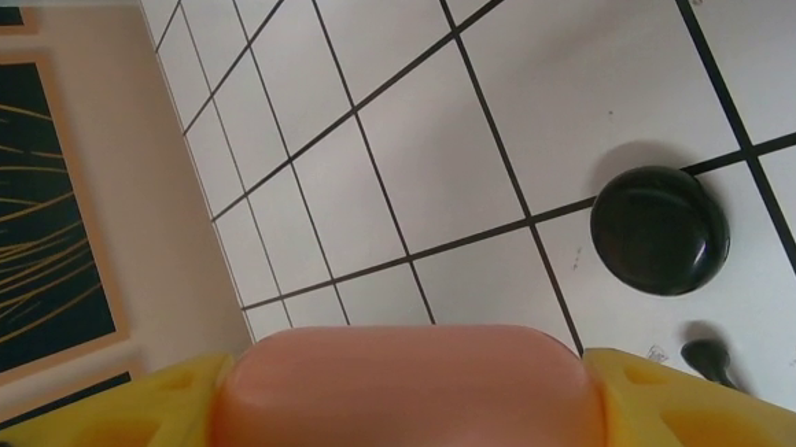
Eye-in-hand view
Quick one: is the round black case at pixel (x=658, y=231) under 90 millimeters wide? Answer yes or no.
yes
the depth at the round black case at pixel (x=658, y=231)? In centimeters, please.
19.5 centimeters
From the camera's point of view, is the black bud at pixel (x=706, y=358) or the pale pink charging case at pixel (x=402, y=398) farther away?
the black bud
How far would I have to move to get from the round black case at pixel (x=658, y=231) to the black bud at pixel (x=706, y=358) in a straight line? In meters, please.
0.055 meters
